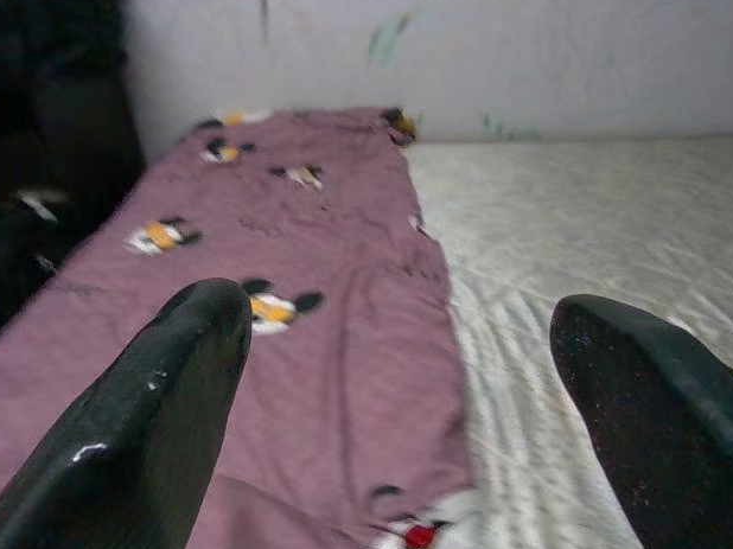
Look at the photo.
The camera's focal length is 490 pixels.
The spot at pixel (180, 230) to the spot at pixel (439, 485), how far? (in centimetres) 69.1 cm.
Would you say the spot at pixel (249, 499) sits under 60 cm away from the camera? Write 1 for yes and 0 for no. 1
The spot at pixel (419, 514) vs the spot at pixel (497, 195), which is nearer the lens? The spot at pixel (419, 514).
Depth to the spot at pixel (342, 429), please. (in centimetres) 50.3 cm.
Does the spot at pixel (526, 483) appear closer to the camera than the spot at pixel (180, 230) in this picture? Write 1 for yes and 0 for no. 1
